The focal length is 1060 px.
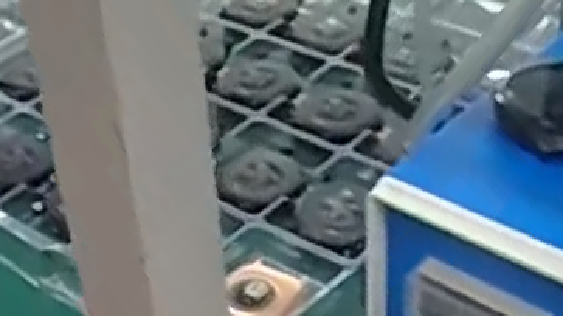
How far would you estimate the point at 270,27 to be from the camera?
0.654 metres

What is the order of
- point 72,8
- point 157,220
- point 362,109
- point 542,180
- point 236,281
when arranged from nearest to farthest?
1. point 72,8
2. point 157,220
3. point 542,180
4. point 236,281
5. point 362,109

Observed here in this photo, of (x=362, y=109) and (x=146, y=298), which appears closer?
(x=146, y=298)

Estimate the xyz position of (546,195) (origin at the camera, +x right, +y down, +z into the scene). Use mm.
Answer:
(90, 13, 369)

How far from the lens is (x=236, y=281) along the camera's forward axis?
48.0 cm

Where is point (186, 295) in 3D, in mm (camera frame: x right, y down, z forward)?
(-26, 39, 295)

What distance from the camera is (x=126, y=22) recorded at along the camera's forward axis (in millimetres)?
234

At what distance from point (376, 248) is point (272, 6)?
1.116ft

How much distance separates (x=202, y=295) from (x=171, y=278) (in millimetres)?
18

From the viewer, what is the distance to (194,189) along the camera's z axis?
10.96 inches

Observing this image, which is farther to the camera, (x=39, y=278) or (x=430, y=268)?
(x=39, y=278)

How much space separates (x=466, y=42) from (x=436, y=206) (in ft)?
1.003

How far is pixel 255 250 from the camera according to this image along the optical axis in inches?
20.03

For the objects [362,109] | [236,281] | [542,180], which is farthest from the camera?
[362,109]

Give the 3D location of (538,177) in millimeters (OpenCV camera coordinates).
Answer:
(89, 7, 377)

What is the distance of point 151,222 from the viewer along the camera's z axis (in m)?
0.267

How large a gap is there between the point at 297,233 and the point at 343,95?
0.123 metres

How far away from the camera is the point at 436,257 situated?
1.252 feet

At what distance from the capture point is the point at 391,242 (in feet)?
1.270

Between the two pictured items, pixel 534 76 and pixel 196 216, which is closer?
pixel 196 216

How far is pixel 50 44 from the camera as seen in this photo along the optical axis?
23.7cm

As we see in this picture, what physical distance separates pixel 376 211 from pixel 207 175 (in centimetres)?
11.6

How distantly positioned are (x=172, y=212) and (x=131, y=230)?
1.5 centimetres
